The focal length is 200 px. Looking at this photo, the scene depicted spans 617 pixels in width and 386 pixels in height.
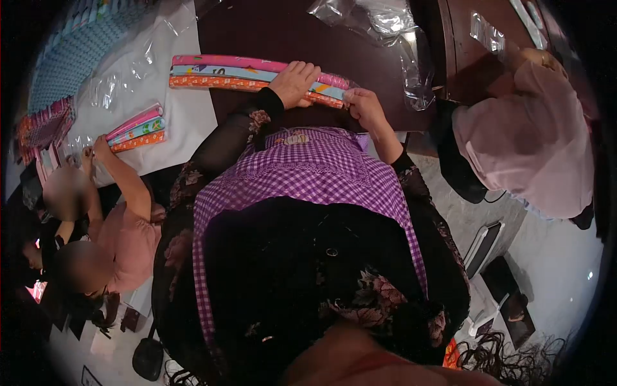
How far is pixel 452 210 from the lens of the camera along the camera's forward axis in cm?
158.5

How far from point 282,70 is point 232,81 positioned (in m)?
0.12

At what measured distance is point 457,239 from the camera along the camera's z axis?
183.7cm

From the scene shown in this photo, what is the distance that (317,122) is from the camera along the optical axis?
2317mm

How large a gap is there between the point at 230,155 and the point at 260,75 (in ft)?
0.77

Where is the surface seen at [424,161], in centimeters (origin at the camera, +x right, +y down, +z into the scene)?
(90.4, -24.8, 133.1)

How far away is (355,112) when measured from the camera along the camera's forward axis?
421mm

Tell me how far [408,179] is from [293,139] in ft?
0.80

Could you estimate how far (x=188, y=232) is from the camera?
0.619ft

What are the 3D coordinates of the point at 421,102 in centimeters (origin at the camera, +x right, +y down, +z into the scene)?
(30.9, -25.0, 43.3)

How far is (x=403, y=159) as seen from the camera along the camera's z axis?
1.284 feet

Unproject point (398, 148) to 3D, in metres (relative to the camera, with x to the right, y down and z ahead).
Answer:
(0.190, -0.096, 0.379)

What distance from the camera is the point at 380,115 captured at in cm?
38.3

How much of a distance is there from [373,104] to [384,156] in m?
0.12

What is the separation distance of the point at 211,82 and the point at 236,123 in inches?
7.24

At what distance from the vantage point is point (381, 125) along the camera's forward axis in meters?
0.38

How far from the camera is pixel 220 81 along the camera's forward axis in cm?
38.1
